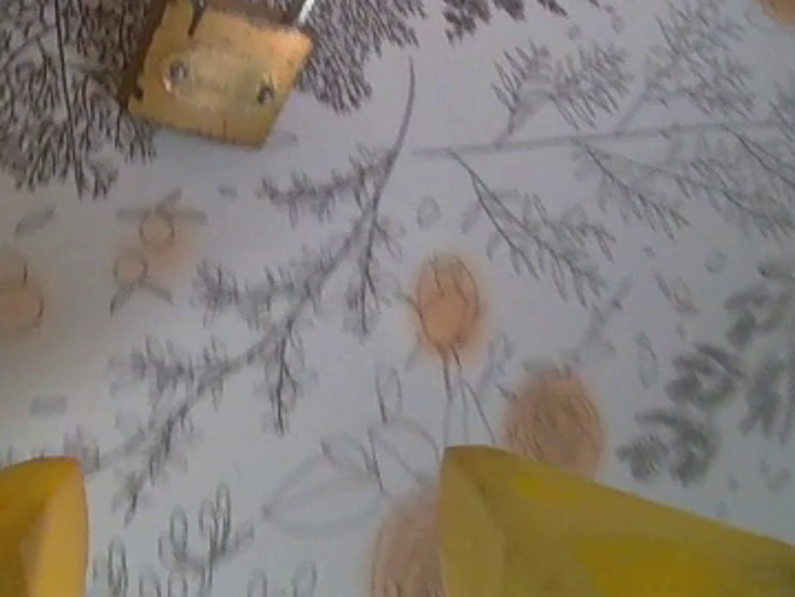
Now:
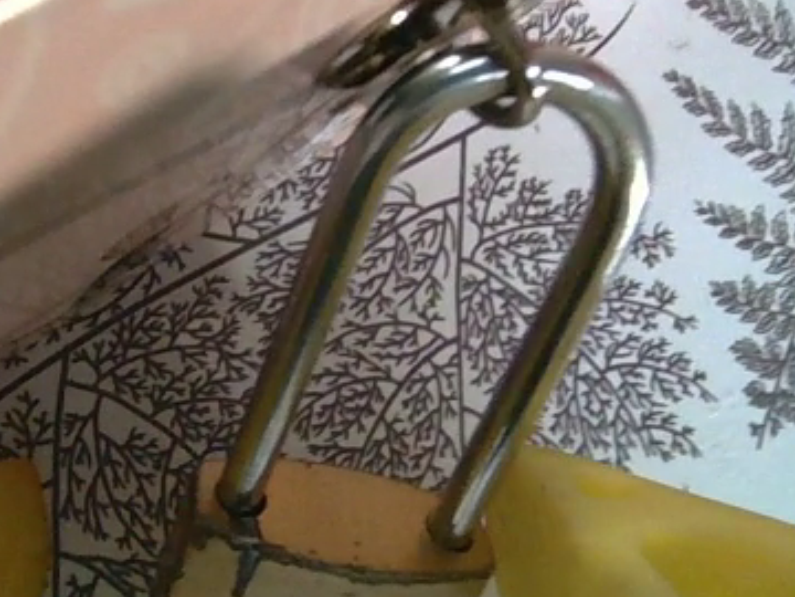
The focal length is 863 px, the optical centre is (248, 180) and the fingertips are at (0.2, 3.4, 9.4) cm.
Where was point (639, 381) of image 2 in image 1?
[385, 2]
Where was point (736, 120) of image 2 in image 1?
out of view
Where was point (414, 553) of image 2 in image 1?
[277, 22]
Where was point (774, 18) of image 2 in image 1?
out of view
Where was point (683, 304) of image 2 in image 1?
out of view
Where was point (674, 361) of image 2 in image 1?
out of view
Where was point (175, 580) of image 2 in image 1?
[157, 28]
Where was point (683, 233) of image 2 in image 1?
out of view
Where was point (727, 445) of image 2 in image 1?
[434, 41]
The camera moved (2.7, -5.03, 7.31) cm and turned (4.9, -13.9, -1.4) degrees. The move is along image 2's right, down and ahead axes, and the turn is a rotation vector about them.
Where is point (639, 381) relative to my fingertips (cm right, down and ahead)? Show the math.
Match in image 1: (385, 2)
Lens distortion: small
With the camera's turn undone = (385, 2) rotated by (-4.9, 13.9, 1.4) degrees = (613, 74)
Parallax in y = 74 - 381 = -307 px
Pixels from centre = 74 - 180 = -106 px
Depth = (focal length * move down - pixels from centre * move ahead) / parallax = (863 * (-5.03) - (-106) * 7.31) / (-307) = (-4340.89 - (-774.86)) / (-307) = -3566.03 / (-307) = 11.6 cm
Right of the camera = (x - centre x) * depth / focal length = (639 - 248) * 11.6 / 863 = 5.3 cm
Down from the camera = (y - centre y) * depth / focal length = (381 - 180) * 11.6 / 863 = 2.7 cm
From the fingertips = (right, down, depth) - fingertips = (5.3, 2.7, 11.6) - (0.2, 3.4, 9.4) = (5.1, -0.7, 2.2) cm
Between the fingers? no
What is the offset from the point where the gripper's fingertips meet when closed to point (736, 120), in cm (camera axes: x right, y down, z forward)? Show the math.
Match in image 1: out of view, so can't triangulate
Estimated depth ≈ 13.2 cm
Right of the camera = (x - centre x) * depth / focal length = (736 - 248) * 13.2 / 863 = 7.5 cm
Down from the camera = (y - centre y) * depth / focal length = (120 - 180) * 13.2 / 863 = -0.9 cm
From the fingertips = (right, down, depth) - fingertips = (7.5, -0.9, 13.2) - (0.2, 3.4, 9.4) = (7.3, -4.3, 3.8) cm
Between the fingers? no
